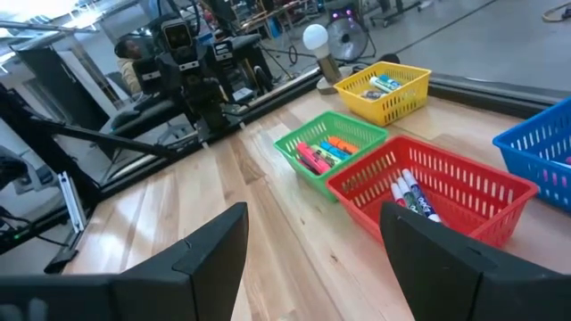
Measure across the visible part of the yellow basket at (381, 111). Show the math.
Actual size: about 14.2 cm
Opposite edges: (351, 109), (428, 70)
Size in the image = sqrt((428 - 351)^2 + (109 - 70)^2) = 86 px
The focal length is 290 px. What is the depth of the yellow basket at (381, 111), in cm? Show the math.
Depth = focal length * actual size / size in the image = 290 * 14.2 / 86 = 47.9 cm
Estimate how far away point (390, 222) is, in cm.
9.6
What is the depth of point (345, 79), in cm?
57.4
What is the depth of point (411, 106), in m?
0.476
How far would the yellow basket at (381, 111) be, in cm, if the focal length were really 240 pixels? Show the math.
Depth = focal length * actual size / size in the image = 240 * 14.2 / 86 = 39.6 cm
